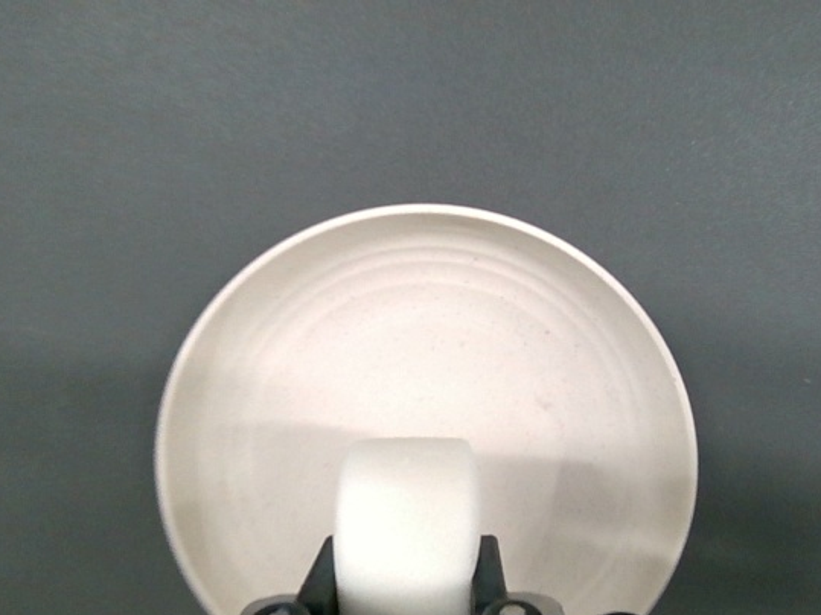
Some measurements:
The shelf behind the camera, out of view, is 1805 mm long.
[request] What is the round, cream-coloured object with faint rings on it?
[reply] A plate or shallow dish
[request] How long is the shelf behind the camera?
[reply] 1805 mm
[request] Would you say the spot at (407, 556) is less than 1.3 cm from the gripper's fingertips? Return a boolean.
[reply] False
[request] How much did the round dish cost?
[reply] Can't tell from the photo
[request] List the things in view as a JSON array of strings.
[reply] ["round off-white plate", "white block with rounded edges", "black gripper fingers", "dark grey surface"]
